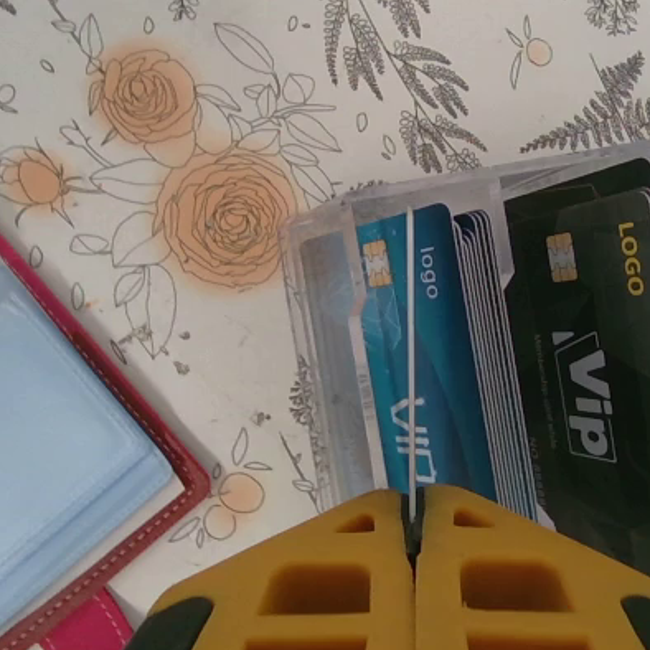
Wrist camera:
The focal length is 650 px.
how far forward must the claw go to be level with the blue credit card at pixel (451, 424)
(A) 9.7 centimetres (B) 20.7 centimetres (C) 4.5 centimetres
C
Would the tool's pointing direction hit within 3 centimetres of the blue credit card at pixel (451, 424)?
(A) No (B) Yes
B
